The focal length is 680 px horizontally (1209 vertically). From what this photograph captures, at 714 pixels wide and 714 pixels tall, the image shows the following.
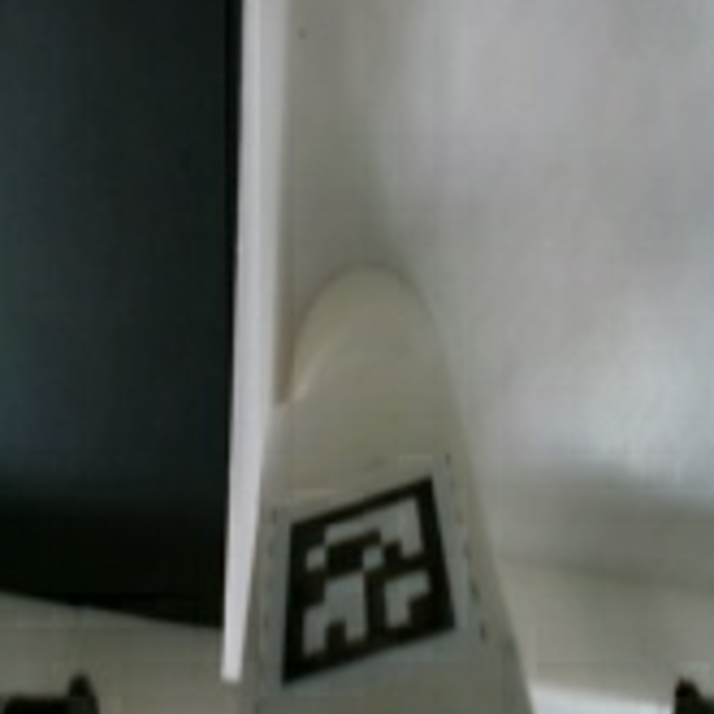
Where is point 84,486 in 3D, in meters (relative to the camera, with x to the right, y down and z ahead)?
(-0.061, 0.016, 0.152)

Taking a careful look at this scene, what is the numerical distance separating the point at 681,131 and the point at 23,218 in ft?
0.430

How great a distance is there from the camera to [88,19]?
13.0 cm

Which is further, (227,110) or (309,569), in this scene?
(227,110)

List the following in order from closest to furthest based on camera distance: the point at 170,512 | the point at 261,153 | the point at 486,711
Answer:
1. the point at 486,711
2. the point at 261,153
3. the point at 170,512

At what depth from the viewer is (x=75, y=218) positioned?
138mm

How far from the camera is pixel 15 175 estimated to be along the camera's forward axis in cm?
13.6

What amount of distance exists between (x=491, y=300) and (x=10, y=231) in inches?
3.90

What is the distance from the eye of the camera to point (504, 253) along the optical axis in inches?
5.53

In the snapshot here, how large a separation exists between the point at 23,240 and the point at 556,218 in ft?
0.356

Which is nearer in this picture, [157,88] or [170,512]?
[157,88]

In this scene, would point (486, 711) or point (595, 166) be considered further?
point (595, 166)

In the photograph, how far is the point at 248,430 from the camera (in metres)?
0.118

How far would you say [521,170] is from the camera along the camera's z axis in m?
0.137

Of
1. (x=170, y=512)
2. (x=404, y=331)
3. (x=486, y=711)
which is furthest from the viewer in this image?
(x=170, y=512)

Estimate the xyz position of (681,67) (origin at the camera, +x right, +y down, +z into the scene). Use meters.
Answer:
(0.062, -0.031, 0.133)

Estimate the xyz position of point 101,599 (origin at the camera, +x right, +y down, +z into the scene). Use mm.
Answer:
(-60, 32, 159)

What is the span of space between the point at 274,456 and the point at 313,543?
0.018 metres

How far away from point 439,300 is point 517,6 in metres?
0.035

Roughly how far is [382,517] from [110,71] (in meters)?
0.078

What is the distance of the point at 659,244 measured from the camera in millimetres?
141

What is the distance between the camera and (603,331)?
14.5 cm

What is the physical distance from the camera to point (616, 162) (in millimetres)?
137
